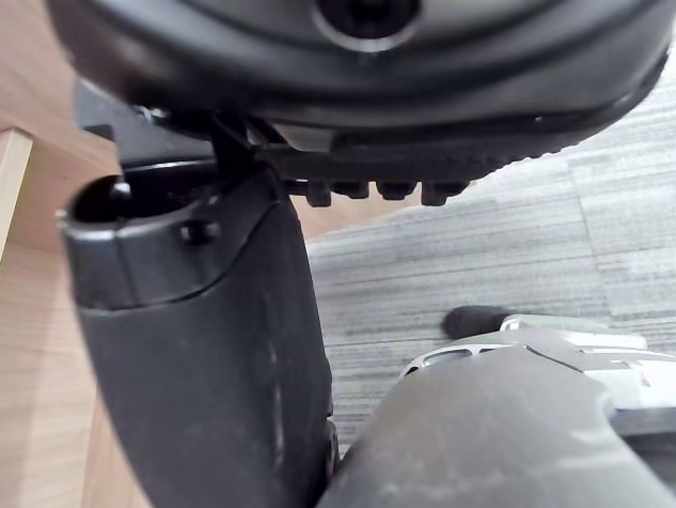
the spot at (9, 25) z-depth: 8.0 inches.
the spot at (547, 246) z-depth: 21.3 inches.
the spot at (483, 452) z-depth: 2.4 inches.
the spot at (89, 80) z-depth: 2.1 inches.
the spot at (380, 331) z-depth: 23.3 inches.
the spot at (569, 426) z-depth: 2.5 inches.
